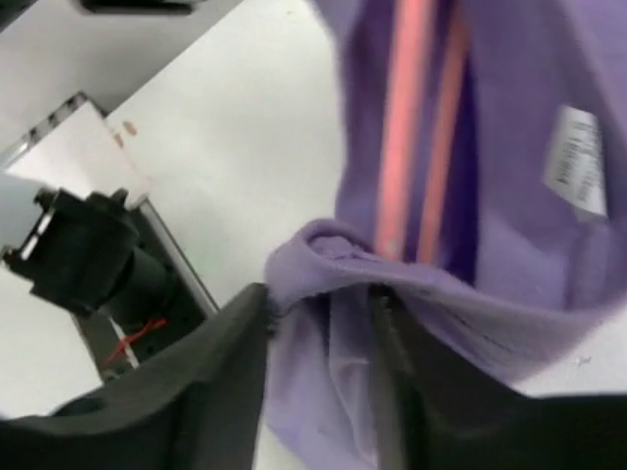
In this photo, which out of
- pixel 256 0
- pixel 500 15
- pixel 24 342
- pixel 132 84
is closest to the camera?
pixel 500 15

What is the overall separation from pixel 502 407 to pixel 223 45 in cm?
66.6

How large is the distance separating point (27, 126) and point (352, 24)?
0.72 metres

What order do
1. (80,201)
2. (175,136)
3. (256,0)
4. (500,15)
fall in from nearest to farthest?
(500,15) < (80,201) < (175,136) < (256,0)

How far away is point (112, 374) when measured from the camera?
532 mm

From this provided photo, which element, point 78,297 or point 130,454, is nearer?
point 130,454

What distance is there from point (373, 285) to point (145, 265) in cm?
39.4

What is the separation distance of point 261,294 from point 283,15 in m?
0.58

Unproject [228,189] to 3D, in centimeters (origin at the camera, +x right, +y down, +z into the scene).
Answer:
(-8.2, -4.5, 57.7)

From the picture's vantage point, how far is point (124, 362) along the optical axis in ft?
1.75

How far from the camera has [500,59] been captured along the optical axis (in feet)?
0.46

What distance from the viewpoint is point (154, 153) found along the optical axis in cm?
64.4

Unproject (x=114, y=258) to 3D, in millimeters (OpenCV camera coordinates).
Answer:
(-148, 17, 446)

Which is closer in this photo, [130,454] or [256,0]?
[130,454]

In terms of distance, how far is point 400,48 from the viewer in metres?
0.13

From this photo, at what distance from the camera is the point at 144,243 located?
0.58 metres

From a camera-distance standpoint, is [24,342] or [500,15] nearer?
[500,15]

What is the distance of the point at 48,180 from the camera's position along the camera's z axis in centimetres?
69.2

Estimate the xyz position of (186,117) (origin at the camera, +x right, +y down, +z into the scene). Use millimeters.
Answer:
(-139, -129, 651)

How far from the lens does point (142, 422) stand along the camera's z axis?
6.6 centimetres

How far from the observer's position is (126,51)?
2.474 feet

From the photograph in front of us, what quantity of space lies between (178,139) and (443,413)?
23.76 inches
